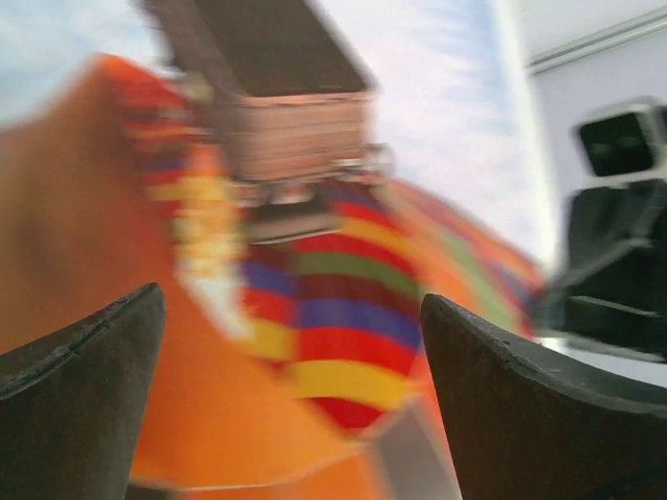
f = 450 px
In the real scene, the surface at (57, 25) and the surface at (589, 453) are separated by 10.6 in, point to point.
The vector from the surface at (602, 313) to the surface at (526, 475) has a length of 7.7 in.
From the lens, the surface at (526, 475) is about 3.3 in away.
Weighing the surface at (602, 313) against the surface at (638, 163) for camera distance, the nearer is the surface at (602, 313).
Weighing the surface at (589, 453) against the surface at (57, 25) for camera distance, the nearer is the surface at (589, 453).
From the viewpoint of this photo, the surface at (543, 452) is 3.1 in away.
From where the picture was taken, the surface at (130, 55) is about 10.1 in away.
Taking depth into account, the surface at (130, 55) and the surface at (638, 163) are 12.7 in apart.
